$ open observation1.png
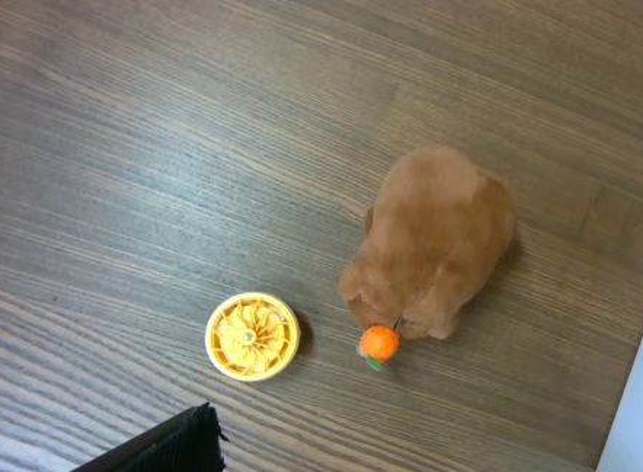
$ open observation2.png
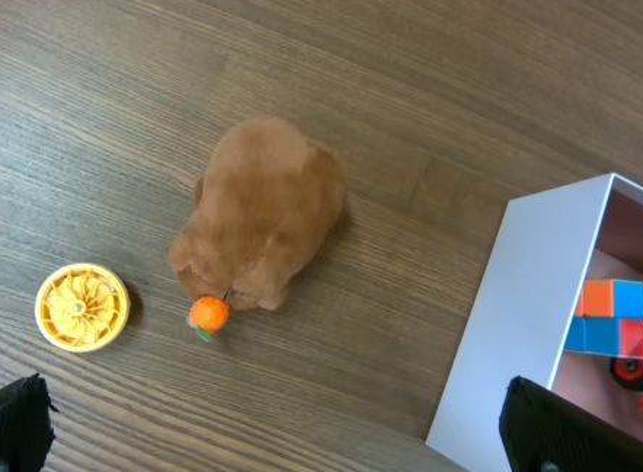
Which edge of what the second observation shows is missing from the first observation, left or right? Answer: right
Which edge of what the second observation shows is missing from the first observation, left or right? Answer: right
